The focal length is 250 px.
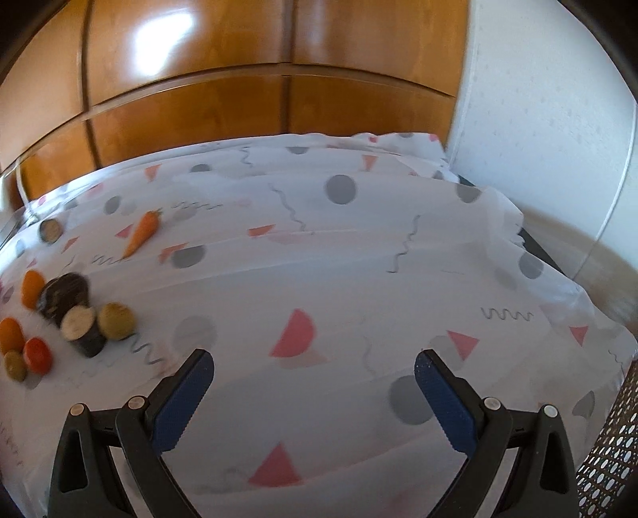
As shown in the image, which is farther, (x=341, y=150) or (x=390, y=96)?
(x=390, y=96)

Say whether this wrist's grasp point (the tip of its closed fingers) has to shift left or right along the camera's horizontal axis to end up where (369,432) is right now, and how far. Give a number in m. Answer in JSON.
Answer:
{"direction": "right", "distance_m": 0.028}

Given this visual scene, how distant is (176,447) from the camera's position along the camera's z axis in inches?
3.50

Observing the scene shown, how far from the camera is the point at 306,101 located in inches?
14.03

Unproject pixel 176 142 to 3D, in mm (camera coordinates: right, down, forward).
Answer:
(-247, -245, 343)

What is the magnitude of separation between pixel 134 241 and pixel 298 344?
0.627 ft

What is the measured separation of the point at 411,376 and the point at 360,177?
0.609 ft

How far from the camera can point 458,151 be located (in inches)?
17.61

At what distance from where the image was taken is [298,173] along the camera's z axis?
24.0cm

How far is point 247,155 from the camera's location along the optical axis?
11.31 inches

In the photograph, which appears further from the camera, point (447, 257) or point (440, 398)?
point (447, 257)

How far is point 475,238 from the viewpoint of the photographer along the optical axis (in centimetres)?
21.8

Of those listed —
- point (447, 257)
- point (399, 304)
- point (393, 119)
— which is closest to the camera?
point (399, 304)

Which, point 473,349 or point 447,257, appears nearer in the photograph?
point 473,349

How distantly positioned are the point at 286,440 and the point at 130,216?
0.984 feet

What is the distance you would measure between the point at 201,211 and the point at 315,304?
0.174 meters

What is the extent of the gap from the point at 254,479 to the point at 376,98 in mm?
548

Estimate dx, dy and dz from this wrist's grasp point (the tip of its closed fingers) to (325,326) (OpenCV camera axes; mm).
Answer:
(6, -6, 25)

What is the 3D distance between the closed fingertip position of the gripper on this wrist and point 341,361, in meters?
0.021

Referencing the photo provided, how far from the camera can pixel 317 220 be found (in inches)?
9.29

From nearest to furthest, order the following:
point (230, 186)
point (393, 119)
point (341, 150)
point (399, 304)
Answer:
point (399, 304) < point (230, 186) < point (341, 150) < point (393, 119)

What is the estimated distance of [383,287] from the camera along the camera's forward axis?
0.178 meters

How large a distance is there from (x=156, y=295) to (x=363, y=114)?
45.9cm

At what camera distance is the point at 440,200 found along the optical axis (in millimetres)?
215

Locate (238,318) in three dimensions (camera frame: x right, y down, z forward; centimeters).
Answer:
(-4.8, 2.6, 15.3)

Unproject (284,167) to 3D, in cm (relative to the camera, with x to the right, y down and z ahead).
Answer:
(-3.7, -14.2, 29.2)

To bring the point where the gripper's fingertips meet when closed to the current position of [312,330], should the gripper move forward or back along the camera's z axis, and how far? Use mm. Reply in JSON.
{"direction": "forward", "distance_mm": 21}
